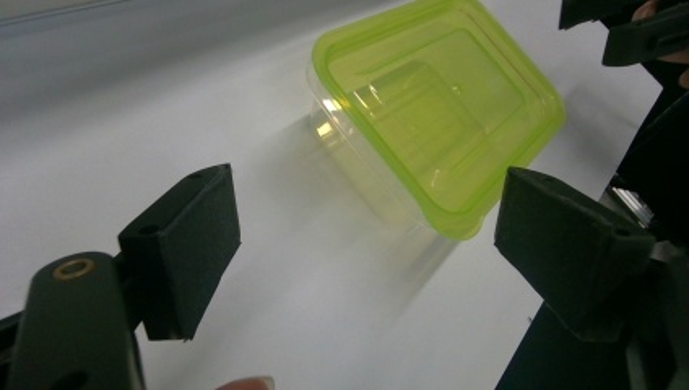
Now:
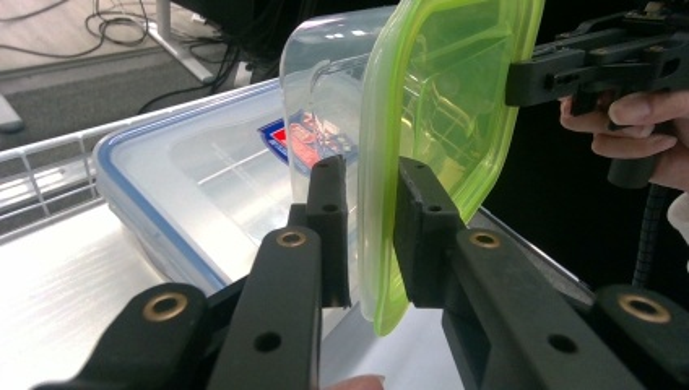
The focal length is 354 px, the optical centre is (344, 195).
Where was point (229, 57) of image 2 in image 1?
out of view
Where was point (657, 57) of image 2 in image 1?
out of view
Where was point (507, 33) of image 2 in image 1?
out of view
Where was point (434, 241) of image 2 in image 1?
on the gripper
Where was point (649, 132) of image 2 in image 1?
out of view
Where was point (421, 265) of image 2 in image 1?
on the gripper
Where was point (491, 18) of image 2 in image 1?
out of view
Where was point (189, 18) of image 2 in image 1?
out of view
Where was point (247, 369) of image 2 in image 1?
on the gripper
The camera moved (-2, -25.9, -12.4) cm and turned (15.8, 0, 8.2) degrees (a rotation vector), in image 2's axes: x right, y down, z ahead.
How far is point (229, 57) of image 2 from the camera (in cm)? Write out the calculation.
Same point in image 1: out of view, so can't triangulate
Depth by eye ~ 178.8 cm
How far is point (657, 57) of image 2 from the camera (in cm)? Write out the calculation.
Same point in image 1: out of view, so can't triangulate
Depth by eye ~ 17.5 cm
